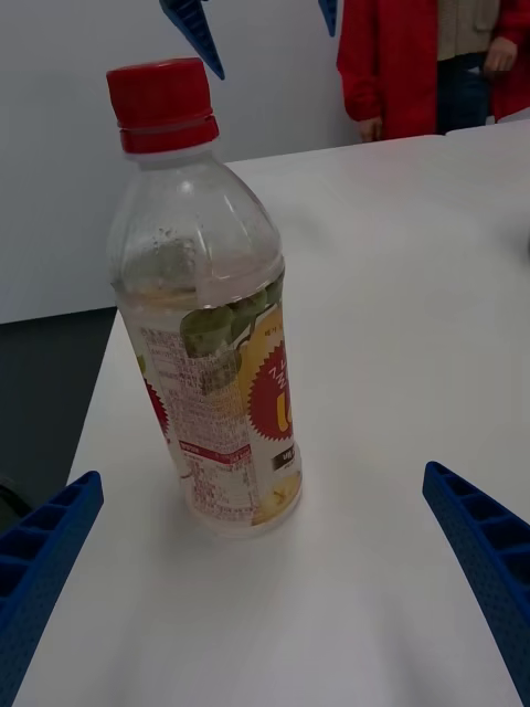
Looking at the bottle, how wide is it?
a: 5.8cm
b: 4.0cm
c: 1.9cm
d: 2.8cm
a
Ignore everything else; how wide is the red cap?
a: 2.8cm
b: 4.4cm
a
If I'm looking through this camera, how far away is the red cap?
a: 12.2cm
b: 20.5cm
a
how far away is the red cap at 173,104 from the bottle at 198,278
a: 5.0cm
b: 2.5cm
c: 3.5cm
a
